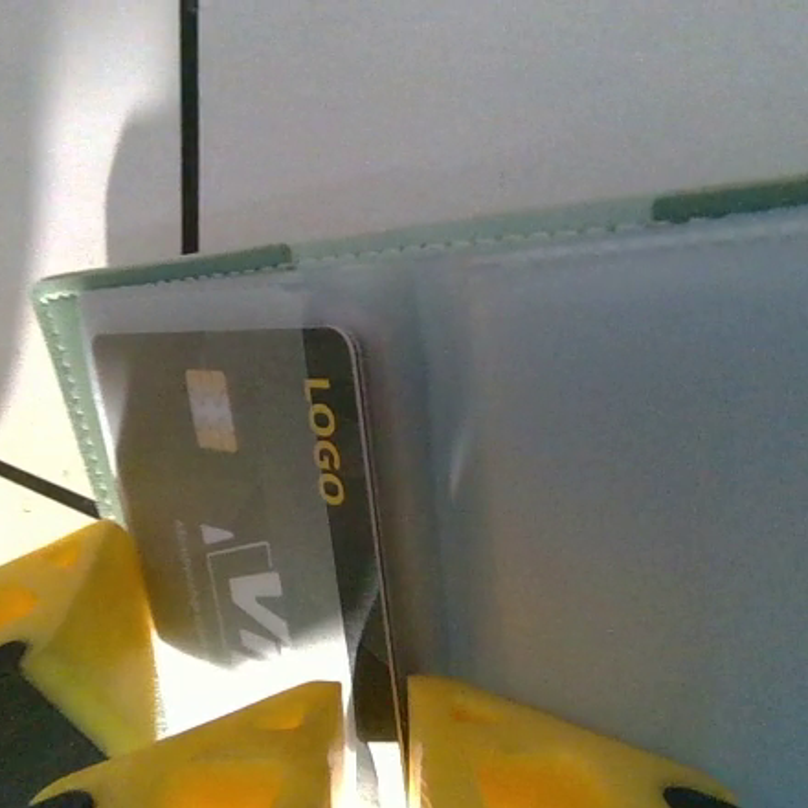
Hit the dark credit card at (248,498) sideways toward the nearest side edge of the frame. Which way is that, right or left?
left
Pushed sideways the short way to the frame's border, which border does the open card holder at (650,516) hit, left or right?
right
Taking max over x of the image's centre point and the open card holder at (650,516), which would be picked, the centre or the object?
the object
